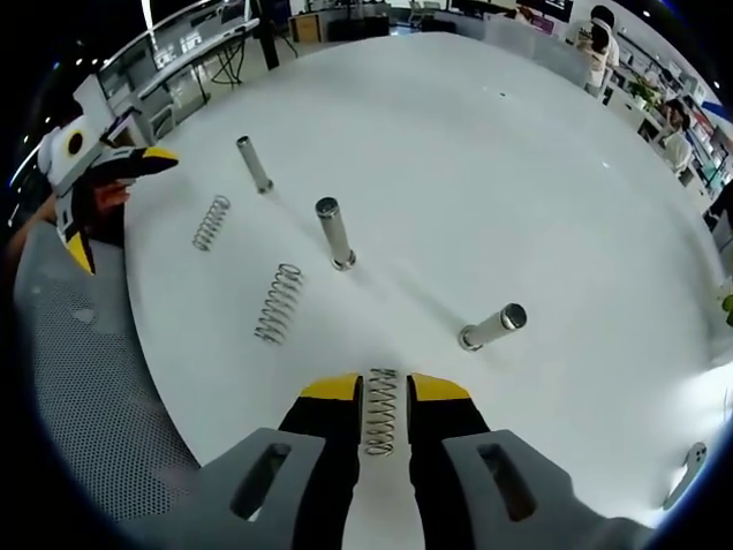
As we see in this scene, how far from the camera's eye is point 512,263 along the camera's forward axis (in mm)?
154

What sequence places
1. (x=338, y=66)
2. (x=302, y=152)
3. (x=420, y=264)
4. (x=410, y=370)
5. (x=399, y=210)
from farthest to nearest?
(x=338, y=66) → (x=302, y=152) → (x=399, y=210) → (x=420, y=264) → (x=410, y=370)

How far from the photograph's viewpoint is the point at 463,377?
12.6 centimetres

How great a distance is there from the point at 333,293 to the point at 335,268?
18 mm

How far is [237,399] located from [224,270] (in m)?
0.10

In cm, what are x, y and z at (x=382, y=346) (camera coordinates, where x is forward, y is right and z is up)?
(13.9, 0.9, -4.2)

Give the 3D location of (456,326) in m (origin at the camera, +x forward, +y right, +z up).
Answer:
(0.140, 0.055, -0.032)

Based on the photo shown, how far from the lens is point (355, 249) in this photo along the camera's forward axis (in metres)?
0.17

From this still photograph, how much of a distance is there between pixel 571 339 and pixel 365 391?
148 mm

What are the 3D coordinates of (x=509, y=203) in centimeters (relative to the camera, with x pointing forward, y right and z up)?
(17.7, 12.2, 6.1)

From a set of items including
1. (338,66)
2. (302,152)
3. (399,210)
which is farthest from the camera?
(338,66)

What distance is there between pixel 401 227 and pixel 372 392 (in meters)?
0.11

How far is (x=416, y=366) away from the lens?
13.2 cm

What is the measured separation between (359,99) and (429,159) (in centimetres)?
16.1

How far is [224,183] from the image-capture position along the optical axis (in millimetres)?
215

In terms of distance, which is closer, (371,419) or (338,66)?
(371,419)

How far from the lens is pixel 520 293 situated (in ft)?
0.47

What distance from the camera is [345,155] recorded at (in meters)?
0.21

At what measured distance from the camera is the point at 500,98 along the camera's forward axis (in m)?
0.27

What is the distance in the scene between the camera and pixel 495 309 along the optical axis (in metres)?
0.14

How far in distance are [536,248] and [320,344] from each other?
6.79 inches

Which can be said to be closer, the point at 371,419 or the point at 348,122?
the point at 371,419

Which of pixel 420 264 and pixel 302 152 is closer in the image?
pixel 420 264
